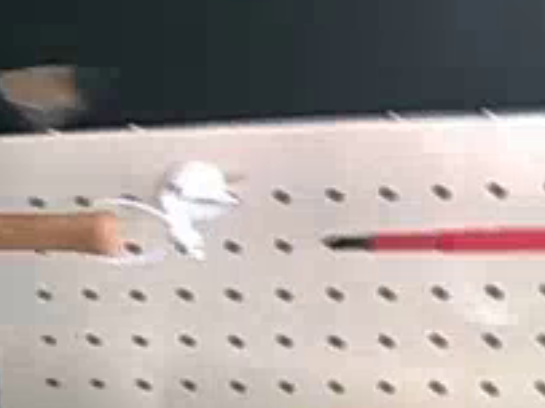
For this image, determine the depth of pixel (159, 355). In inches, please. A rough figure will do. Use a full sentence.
Relative to the camera, pixel (159, 355) sits at a depth of 14 inches.
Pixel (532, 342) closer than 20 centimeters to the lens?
nope
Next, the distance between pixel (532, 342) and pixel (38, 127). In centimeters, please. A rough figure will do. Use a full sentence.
The straight-line distance between pixel (532, 342) and pixel (38, 127) is 32 centimeters.
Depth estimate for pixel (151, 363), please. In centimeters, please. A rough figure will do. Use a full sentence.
The camera is separated from pixel (151, 363) by 36 centimeters.
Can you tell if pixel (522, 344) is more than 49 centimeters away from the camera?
nope
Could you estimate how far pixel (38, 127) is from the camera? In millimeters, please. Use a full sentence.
From the lens, pixel (38, 127) is about 347 millimeters away.
